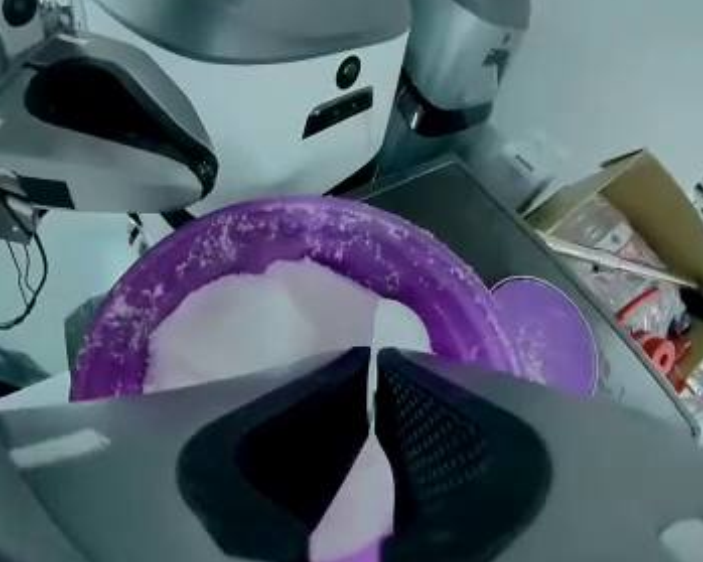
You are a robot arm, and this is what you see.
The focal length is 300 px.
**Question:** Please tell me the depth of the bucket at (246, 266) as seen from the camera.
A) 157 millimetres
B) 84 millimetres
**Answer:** A) 157 millimetres

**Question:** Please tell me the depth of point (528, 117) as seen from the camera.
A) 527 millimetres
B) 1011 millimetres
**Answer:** B) 1011 millimetres

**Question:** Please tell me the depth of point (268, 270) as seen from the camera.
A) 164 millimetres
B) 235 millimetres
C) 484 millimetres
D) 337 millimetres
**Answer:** A) 164 millimetres

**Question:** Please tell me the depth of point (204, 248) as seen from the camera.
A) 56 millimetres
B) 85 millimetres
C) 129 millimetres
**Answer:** C) 129 millimetres

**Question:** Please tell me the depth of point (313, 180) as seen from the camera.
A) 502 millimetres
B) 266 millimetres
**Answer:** A) 502 millimetres

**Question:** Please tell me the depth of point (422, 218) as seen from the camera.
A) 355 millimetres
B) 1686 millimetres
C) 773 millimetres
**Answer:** A) 355 millimetres

